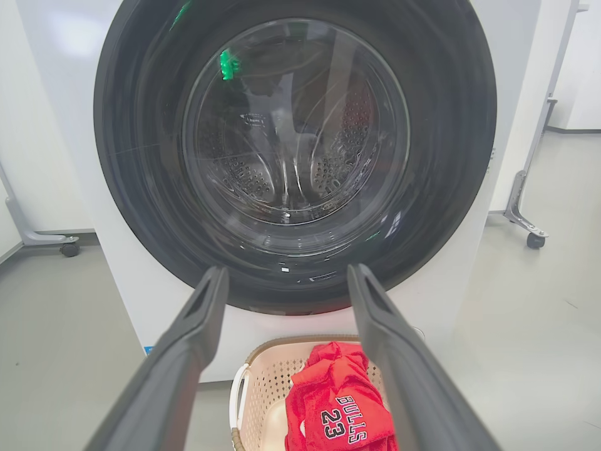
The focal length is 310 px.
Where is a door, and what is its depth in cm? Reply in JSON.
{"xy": [144, 156], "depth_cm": 36.6}
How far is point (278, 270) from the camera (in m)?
0.440
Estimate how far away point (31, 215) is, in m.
1.042
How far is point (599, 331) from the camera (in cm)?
80.2
